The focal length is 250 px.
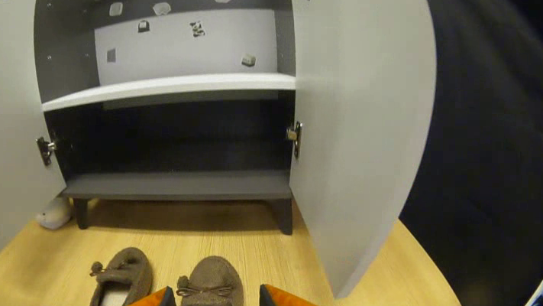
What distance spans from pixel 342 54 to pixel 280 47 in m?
0.411

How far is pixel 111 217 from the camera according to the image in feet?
1.537

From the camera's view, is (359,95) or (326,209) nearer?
(359,95)

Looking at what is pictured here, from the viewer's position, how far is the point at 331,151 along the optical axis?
275mm

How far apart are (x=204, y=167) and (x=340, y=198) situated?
0.322 m

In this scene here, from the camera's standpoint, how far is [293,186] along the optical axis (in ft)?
1.330

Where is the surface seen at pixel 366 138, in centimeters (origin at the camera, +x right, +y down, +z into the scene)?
(8.4, -1.5, 20.3)

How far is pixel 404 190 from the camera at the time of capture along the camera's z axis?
16.2cm

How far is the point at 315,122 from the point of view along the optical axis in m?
0.318

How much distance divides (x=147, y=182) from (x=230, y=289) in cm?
28.1

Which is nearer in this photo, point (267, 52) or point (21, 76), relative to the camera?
point (21, 76)

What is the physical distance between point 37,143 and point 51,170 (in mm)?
77

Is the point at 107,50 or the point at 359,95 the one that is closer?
the point at 359,95

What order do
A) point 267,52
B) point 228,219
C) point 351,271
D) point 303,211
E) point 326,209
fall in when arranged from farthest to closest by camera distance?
point 267,52, point 228,219, point 303,211, point 326,209, point 351,271

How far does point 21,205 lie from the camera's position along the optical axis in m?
0.243

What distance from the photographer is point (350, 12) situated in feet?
0.615

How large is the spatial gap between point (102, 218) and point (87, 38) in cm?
57.6

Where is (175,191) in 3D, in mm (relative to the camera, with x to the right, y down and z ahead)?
(-167, 76, 395)

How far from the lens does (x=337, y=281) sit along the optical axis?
226 mm

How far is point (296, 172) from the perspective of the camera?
0.396m

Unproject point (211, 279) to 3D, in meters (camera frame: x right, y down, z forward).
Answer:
(-0.073, 0.194, 0.280)

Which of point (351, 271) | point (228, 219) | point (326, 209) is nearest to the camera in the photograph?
point (351, 271)

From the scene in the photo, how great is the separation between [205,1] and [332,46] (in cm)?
53.1
